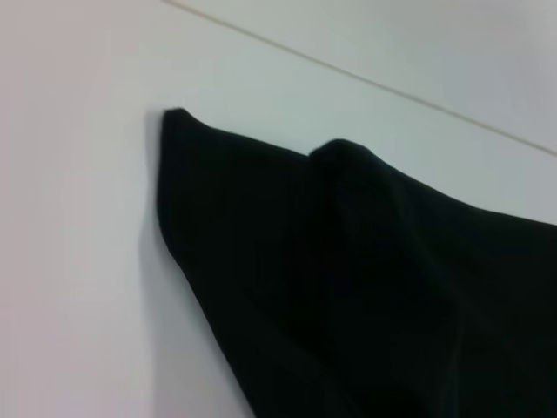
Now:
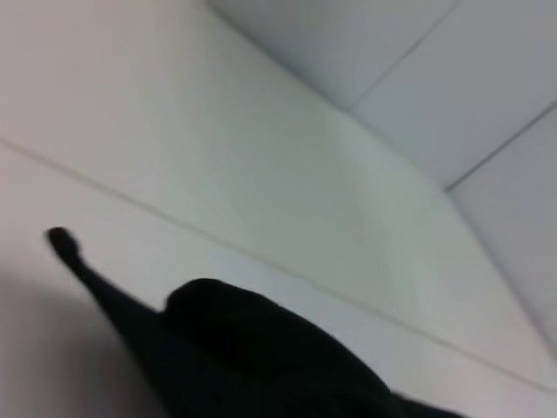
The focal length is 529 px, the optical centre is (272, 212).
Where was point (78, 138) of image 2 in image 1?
out of view
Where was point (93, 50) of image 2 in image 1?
out of view
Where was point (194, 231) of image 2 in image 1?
[316, 68]
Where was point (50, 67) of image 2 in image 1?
out of view
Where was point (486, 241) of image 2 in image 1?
out of view
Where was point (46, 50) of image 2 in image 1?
out of view
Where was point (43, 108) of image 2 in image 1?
out of view
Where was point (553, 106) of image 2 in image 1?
out of view
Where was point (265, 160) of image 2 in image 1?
out of view
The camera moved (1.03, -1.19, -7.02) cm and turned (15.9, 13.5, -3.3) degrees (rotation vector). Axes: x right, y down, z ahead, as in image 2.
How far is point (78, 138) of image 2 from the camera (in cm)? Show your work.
In image 1: out of view, so can't triangulate
Estimated depth ≈ 41.3 cm
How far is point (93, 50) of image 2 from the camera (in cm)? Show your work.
In image 1: out of view, so can't triangulate
Estimated depth ≈ 52.4 cm
